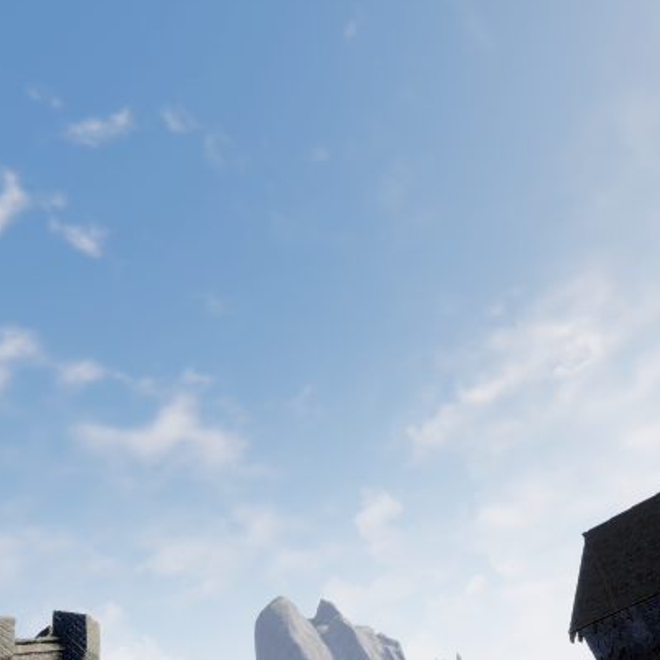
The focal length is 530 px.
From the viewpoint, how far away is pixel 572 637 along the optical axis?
34.6 metres

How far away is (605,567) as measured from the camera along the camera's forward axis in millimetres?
36272

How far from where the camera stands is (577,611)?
35.5 meters

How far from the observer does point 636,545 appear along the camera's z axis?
3569cm

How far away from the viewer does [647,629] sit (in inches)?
1277

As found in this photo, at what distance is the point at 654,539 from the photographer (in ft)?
115

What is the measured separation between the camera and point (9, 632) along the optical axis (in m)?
16.5

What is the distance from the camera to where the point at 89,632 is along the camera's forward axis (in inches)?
717

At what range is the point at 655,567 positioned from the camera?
110ft
